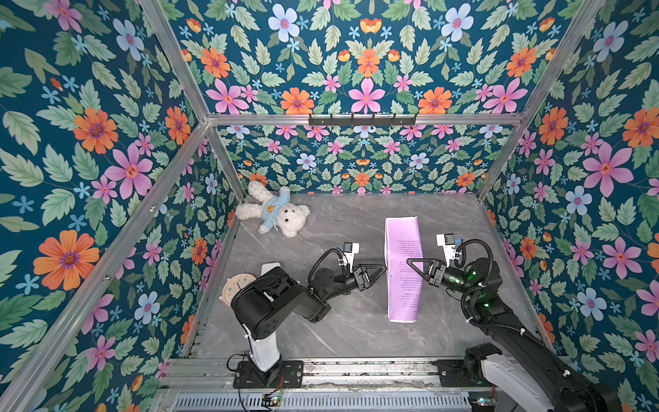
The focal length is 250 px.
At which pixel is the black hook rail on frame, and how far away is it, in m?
(373, 121), 0.926 m
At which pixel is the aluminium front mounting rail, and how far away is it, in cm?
(189, 377), 76.3 cm
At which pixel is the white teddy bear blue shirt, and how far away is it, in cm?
(275, 210), 105.3 cm
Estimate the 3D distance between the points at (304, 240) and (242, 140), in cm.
48.4
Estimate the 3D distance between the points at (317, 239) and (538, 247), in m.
0.835
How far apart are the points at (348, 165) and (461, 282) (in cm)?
70.0
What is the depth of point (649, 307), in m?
0.576
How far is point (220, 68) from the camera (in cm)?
82.1
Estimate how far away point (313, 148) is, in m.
1.066
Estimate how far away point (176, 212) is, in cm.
82.6
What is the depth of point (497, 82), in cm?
85.8
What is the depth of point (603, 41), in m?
0.674
